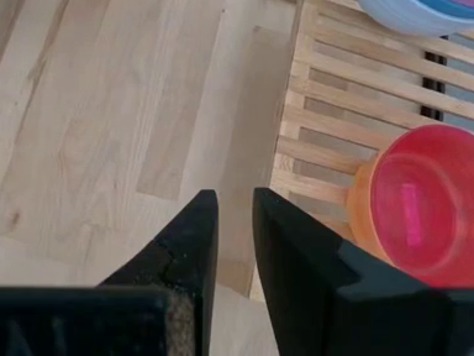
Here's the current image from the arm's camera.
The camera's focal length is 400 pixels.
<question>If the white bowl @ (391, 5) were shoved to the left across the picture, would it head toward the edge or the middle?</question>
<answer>the middle</answer>
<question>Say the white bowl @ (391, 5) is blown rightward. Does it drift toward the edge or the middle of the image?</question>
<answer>the edge</answer>
